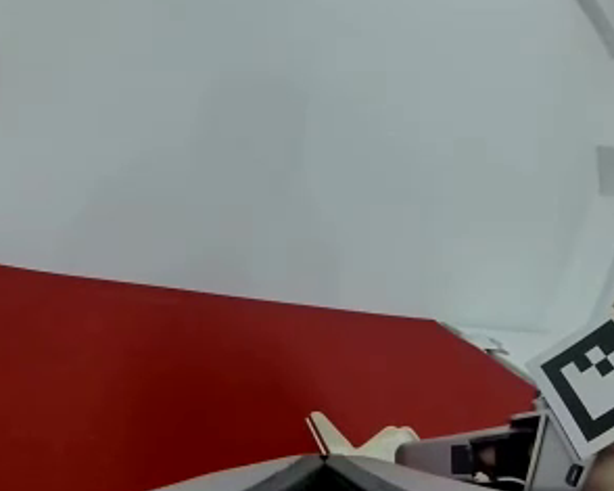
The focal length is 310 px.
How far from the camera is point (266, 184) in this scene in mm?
645

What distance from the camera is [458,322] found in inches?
37.87

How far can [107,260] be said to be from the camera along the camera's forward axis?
0.557m

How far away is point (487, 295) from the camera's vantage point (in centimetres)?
99.2

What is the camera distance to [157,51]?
518mm

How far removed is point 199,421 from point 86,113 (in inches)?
21.53

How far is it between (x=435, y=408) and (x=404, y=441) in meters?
0.242

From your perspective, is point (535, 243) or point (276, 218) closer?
point (276, 218)

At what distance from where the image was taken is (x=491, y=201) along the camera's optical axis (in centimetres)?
89.9

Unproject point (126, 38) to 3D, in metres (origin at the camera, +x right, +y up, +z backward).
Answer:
(-0.319, 0.381, -0.493)

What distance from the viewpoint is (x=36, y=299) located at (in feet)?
1.349

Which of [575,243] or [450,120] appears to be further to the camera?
[575,243]

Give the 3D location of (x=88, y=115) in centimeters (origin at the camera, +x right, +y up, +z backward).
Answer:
(-38.4, 24.3, -49.8)

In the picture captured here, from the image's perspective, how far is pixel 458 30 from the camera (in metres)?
0.729

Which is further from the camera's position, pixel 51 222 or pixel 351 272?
pixel 351 272

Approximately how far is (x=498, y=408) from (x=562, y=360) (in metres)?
0.431

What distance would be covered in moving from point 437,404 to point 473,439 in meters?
0.315
